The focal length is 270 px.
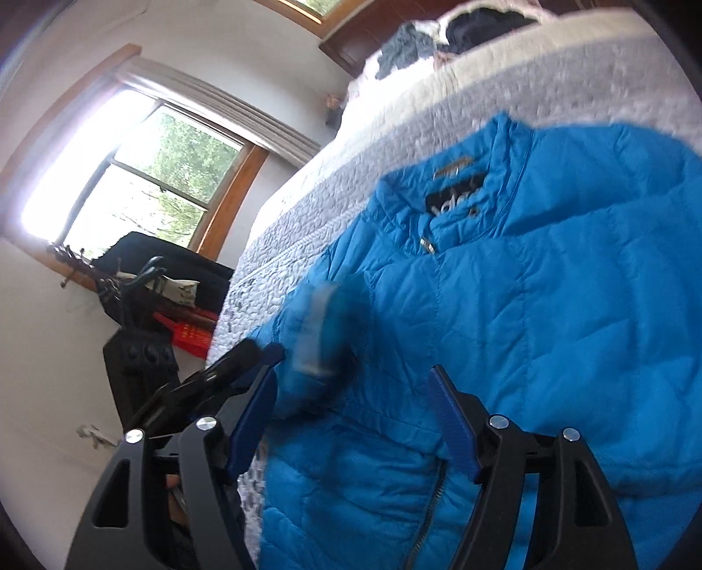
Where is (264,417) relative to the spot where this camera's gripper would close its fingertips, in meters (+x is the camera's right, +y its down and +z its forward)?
(-0.034, 0.009, -0.036)

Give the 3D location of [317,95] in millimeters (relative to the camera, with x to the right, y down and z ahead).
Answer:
(-356, -2237, 2316)

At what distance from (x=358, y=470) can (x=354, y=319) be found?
0.128m

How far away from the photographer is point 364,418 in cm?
20.6

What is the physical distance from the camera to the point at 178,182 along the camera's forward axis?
1.528 meters

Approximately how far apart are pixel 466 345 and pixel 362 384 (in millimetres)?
97

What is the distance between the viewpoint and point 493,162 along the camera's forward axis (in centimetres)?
18.6

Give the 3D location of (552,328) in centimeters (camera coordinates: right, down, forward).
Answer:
(11.1, 1.6, 11.8)

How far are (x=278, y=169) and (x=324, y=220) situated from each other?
6.105 feet

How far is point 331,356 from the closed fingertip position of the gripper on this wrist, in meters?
0.095

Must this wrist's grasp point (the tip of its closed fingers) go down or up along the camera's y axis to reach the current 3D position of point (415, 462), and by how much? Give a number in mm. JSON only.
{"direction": "down", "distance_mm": 75}

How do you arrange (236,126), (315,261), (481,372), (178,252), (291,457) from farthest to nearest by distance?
(236,126) > (178,252) > (315,261) > (291,457) > (481,372)

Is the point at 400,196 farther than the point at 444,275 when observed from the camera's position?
Yes

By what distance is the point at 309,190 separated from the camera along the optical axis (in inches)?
20.17

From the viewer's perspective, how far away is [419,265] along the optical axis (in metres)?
0.211

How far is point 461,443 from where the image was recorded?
72 mm

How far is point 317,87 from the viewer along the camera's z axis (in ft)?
7.346

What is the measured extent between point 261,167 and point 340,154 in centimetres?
169.0

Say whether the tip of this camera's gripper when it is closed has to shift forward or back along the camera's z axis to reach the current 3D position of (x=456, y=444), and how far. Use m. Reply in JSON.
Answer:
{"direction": "back", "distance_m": 0.053}

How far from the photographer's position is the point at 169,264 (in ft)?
3.654

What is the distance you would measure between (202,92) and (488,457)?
94.95 inches

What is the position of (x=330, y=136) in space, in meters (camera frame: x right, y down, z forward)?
(-0.194, -1.633, 2.343)

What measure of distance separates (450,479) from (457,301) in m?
0.118

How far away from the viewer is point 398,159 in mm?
305

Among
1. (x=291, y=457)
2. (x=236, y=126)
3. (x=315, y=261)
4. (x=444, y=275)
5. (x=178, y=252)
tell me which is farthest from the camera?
(x=236, y=126)

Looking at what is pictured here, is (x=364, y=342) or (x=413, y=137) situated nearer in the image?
(x=364, y=342)

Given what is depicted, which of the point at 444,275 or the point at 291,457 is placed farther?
the point at 291,457
